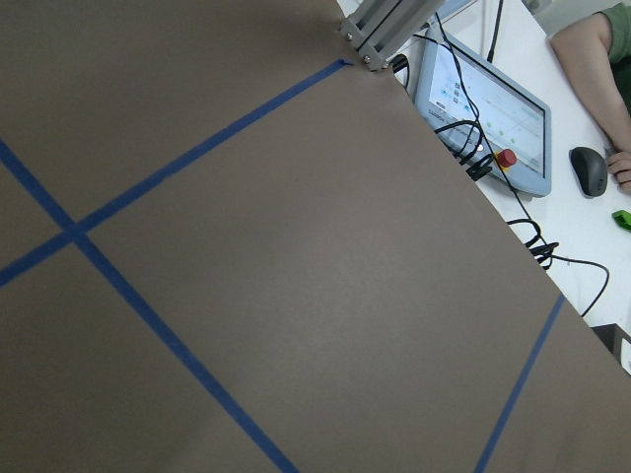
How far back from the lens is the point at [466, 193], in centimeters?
55.9 cm

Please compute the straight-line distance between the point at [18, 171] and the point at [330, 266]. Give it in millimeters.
260 mm

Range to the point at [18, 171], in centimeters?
32.5 cm

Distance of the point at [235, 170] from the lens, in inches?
16.2 in

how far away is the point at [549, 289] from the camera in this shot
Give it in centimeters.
57.8 cm

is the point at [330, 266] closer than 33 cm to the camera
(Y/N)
N

